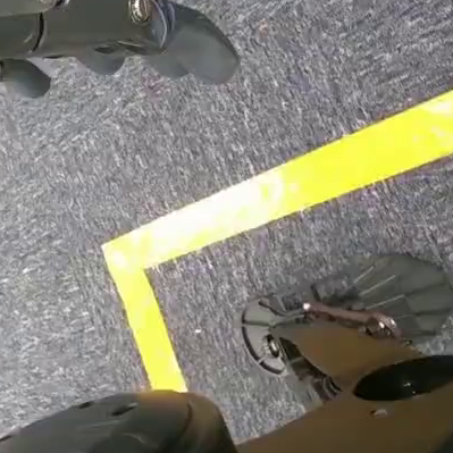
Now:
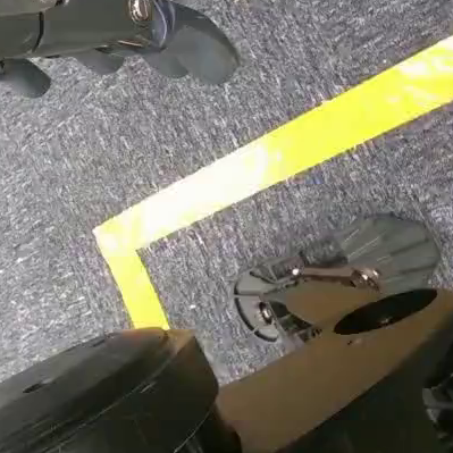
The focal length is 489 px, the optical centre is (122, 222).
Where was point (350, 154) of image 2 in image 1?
[368, 190]
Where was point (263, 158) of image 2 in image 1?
[280, 187]
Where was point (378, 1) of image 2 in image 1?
[407, 38]
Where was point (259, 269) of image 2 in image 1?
[268, 299]
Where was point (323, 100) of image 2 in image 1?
[344, 133]
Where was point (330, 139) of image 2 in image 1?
[349, 173]
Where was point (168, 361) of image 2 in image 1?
[196, 448]
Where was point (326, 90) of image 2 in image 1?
[348, 123]
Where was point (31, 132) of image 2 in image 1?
[46, 143]
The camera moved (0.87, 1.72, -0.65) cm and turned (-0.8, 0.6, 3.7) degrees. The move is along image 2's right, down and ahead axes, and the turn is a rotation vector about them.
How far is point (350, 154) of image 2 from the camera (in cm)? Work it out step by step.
In image 1: (368, 190)
Lens distortion: small
Corrected for the turn = (368, 190) rotated by (0.8, -0.6, -3.7) degrees = (359, 168)
Parallax in y = 168 − 154 = 14 px
Pixels from centre = 168 − 222 = -54 px
Depth = (focal length × move down − pixels from centre × move ahead) / parallax = (489 × 1.72 − (-54) × (-0.65)) / 14 = (841.08 − 35.1) / 14 = 805.98 / 14 = 57.6 cm
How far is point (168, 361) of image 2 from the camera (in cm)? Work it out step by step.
In image 1: (196, 448)
Lens distortion: small
Corrected for the turn = (196, 448) rotated by (0.8, -0.6, -3.7) degrees = (204, 434)
Parallax in y = 434 − 361 = 73 px
Pixels from centre = 434 − 222 = 212 px
Depth = (focal length × move down − pixels from centre × move ahead) / parallax = (489 × 1.72 − 212 × (-0.65)) / 73 = (841.08 − (-137.8)) / 73 = 978.88 / 73 = 13.4 cm
